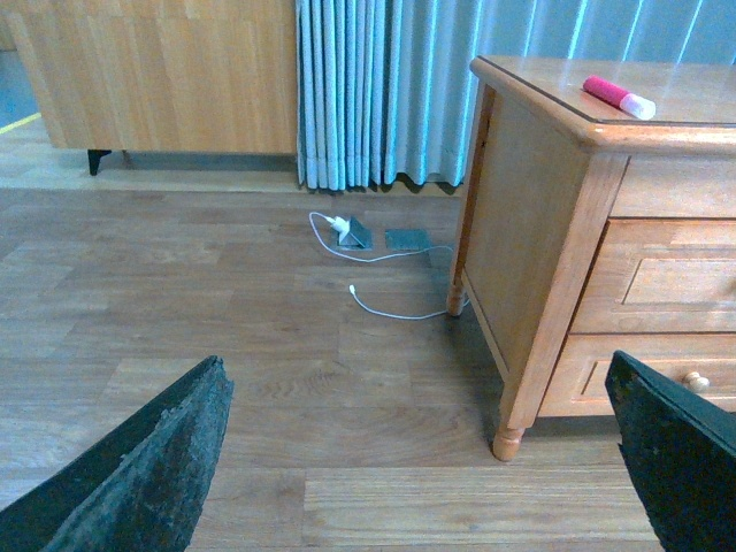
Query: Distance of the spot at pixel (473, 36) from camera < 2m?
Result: Yes
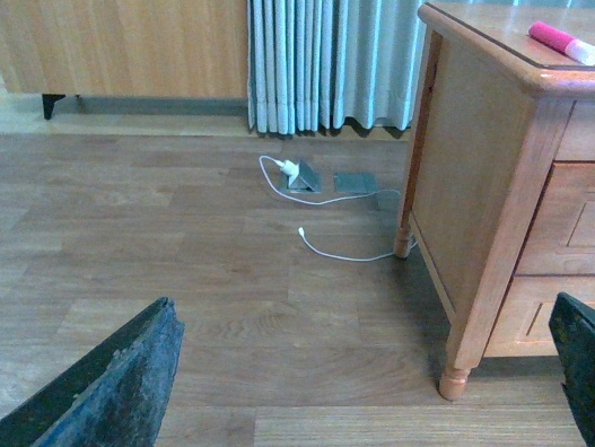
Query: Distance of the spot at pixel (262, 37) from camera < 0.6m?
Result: No
